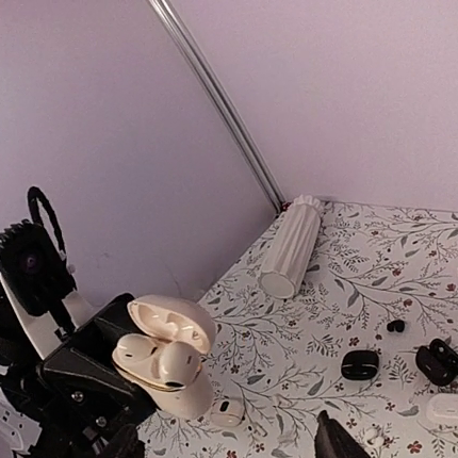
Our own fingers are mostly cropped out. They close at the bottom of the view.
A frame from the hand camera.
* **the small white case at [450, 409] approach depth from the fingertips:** 0.165 metres
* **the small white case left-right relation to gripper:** right
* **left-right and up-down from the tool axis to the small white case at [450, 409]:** 0.258 metres right, 0.217 metres down
